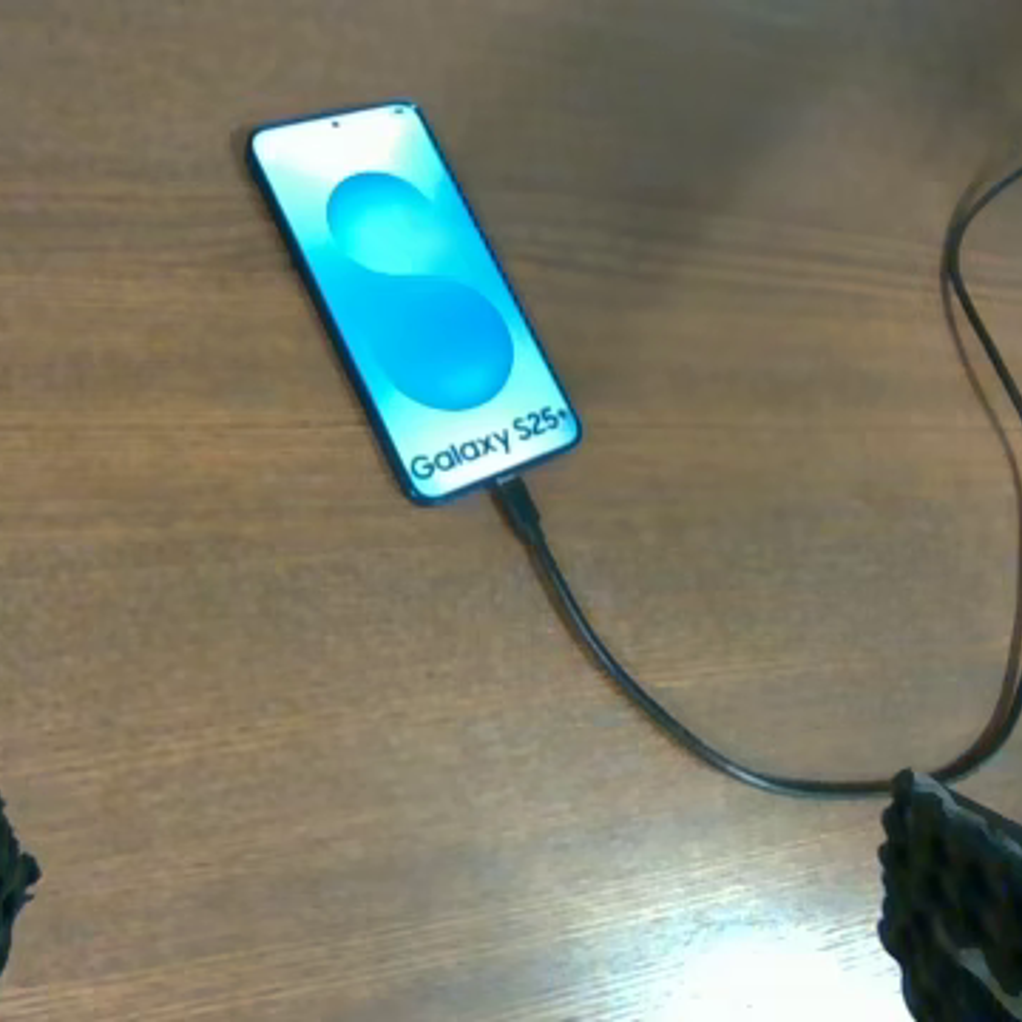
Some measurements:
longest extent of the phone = 0.155 meters
